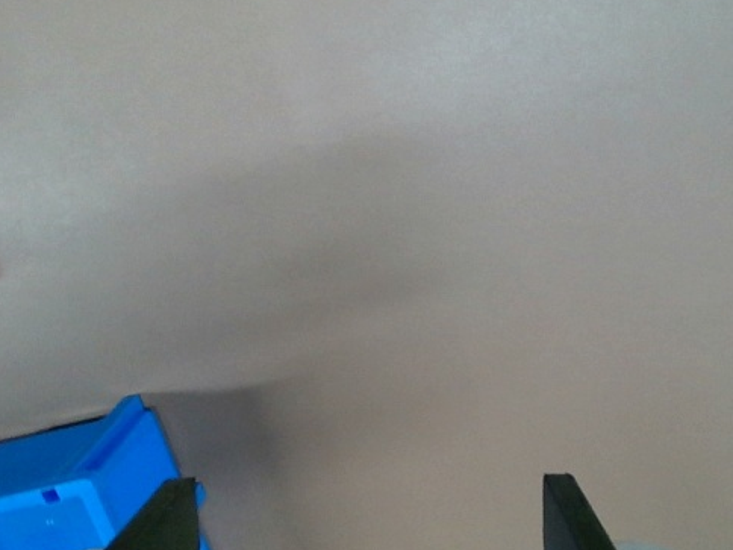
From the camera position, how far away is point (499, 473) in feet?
2.03

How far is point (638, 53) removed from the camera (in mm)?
491

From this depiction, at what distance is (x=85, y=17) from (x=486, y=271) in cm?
42.1

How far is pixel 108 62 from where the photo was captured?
52.8 centimetres

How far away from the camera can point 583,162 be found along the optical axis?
1.711ft

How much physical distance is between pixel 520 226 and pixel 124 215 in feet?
1.22

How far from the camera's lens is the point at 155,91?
1.746 feet

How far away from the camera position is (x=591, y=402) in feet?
1.93

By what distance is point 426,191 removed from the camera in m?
0.54

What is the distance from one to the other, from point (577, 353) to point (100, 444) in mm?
454

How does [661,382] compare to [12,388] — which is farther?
[12,388]

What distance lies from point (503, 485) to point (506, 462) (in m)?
0.03

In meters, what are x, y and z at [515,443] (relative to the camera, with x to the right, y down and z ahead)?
(0.158, 0.177, 0.608)

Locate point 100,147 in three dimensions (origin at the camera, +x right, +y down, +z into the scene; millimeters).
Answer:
(-241, -116, 550)

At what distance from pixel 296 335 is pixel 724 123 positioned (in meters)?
0.45

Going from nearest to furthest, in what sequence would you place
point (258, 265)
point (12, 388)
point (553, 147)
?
point (553, 147) → point (258, 265) → point (12, 388)

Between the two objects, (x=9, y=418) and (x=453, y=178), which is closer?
(x=453, y=178)

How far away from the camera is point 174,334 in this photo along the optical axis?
59.9 centimetres

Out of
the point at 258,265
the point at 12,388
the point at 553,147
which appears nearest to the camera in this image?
the point at 553,147

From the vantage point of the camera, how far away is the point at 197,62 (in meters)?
0.52

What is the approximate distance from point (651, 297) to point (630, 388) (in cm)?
9.9

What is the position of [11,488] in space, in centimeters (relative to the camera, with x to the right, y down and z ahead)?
(-28.8, 17.4, 49.6)

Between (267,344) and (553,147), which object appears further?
(267,344)
